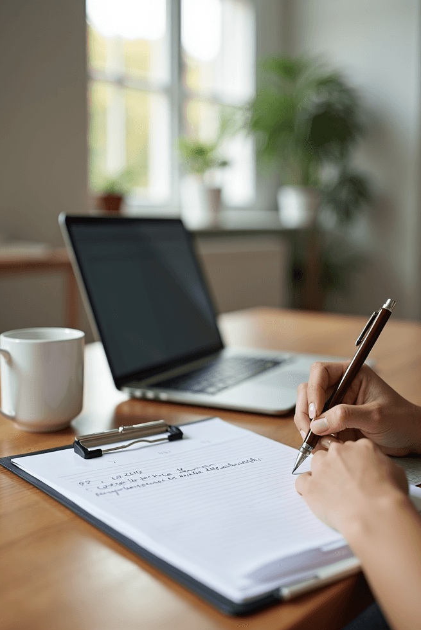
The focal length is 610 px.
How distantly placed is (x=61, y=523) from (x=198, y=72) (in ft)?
11.7

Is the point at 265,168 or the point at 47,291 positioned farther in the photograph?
the point at 265,168

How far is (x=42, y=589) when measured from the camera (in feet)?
1.26

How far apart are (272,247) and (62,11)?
1.74 m

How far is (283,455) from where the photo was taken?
2.00 ft

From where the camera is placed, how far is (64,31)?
264cm

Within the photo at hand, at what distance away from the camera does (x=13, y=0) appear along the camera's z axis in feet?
7.95

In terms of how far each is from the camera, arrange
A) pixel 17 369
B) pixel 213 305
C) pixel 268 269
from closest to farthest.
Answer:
pixel 17 369
pixel 213 305
pixel 268 269

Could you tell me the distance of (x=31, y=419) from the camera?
26.3 inches

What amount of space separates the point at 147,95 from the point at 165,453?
309cm

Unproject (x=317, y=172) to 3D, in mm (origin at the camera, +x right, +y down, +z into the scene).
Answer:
(704, -937, 4041)

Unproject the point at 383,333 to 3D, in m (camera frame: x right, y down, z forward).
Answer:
(0.37, 0.04, 1.32)

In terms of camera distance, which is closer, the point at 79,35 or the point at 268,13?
the point at 79,35

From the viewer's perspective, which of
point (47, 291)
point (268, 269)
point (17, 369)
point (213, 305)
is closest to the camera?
point (17, 369)

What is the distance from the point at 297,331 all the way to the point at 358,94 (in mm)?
3041

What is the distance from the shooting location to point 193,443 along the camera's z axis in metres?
0.64

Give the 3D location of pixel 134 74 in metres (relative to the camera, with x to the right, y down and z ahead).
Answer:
(-0.41, -1.28, 3.26)

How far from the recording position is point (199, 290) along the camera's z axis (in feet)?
3.53

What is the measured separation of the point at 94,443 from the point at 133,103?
9.80 ft

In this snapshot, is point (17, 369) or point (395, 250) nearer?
point (17, 369)

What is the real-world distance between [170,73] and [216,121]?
474 mm

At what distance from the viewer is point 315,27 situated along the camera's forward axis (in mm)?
4109

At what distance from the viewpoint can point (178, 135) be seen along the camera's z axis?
3.49 m
